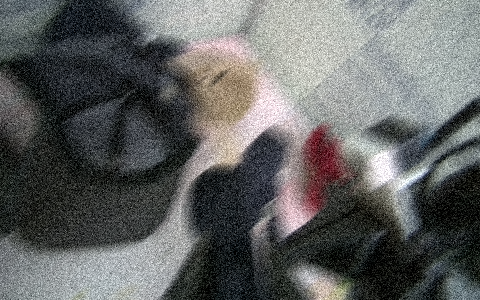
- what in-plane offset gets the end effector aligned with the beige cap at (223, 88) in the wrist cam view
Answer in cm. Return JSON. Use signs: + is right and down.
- {"right_cm": -3.3, "down_cm": -1.9}
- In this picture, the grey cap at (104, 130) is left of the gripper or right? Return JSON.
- {"estimate": "left"}
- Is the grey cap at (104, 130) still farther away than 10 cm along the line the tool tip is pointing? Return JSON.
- {"estimate": true}
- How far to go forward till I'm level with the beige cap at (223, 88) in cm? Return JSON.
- {"estimate_cm": 36.9}
